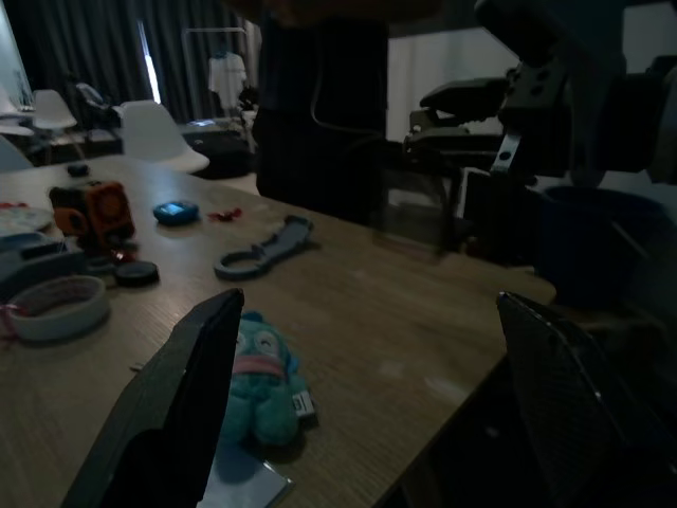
Operator: How far off is point 263,311 from whoever took this picture (millimeters)?
Robot: 417 mm
Operator: What's the spatial distance between point 42,457 and point 263,311 (millimeters)?
Robot: 203 mm
Operator: Is point 246,243 or point 536,320 the nearer one?
Robot: Point 536,320
Operator: What's the camera depth reading for point 42,457 (millimeters)?
Robot: 267 mm
Operator: How far into the scene is point 241,392, counting from the camera (millimeters)?
Robot: 268 mm
Operator: Give the depth of point 362,486 relative to the camera. Give it in millimeters.
Robot: 248 mm
